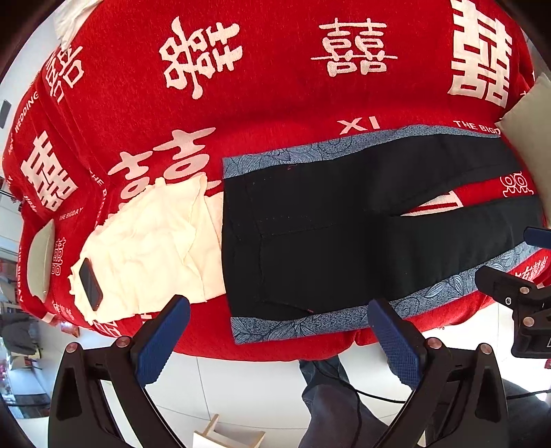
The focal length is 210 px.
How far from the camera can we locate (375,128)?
0.434 meters

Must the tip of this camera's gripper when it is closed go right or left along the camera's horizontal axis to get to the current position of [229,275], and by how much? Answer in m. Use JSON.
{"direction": "left", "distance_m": 0.082}

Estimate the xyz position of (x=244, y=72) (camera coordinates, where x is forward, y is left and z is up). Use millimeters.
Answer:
(373, 71, 360)

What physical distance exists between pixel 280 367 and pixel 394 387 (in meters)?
0.560

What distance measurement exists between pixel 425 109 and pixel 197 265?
708 millimetres

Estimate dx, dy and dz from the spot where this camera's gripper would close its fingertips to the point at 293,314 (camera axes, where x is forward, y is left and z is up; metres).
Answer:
(0.201, -0.028, -0.098)

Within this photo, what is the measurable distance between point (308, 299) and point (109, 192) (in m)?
0.739

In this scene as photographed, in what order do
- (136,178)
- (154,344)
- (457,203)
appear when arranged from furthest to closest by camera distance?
(136,178)
(457,203)
(154,344)

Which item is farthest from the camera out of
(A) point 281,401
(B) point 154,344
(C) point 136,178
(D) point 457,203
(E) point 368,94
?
(A) point 281,401

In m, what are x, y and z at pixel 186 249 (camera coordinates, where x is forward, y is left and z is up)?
(0.408, 0.185, -0.033)

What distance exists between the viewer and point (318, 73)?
0.377 meters

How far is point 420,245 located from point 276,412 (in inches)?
38.13

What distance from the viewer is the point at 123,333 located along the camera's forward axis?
0.450 m

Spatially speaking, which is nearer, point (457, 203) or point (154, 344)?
point (154, 344)

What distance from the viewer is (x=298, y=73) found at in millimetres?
380

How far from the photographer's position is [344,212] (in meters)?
0.363

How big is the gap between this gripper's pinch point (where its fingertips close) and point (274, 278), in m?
0.224

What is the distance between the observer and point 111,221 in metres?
0.501

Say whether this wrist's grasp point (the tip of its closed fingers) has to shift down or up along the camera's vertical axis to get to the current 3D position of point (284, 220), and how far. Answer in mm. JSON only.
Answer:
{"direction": "up", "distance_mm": 59}

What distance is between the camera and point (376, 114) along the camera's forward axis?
1.473ft

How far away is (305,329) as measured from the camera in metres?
0.320

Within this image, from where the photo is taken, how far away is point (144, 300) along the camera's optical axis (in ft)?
1.346

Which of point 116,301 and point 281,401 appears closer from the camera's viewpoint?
point 116,301

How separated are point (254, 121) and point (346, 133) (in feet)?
0.769

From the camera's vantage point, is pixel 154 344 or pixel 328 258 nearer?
pixel 154 344

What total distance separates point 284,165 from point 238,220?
0.148m

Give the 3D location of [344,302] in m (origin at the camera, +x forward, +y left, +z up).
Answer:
(0.321, -0.111, -0.112)
